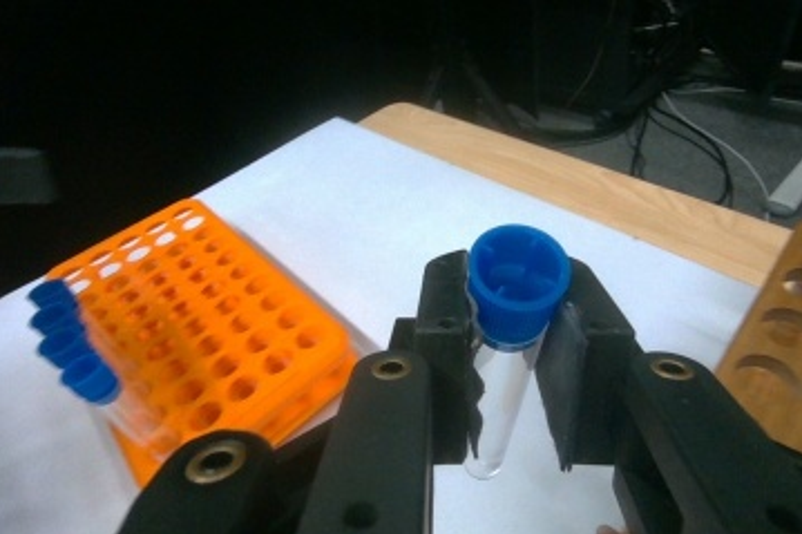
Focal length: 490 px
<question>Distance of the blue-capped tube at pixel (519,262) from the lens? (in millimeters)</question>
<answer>76 mm</answer>
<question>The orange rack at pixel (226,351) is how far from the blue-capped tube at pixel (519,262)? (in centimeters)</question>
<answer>25.8 cm</answer>
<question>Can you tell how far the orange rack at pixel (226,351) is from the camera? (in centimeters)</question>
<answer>28.4 cm</answer>
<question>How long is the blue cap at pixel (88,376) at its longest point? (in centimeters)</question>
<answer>2.2 cm</answer>
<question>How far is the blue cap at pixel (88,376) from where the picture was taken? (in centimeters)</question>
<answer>20.1 cm</answer>
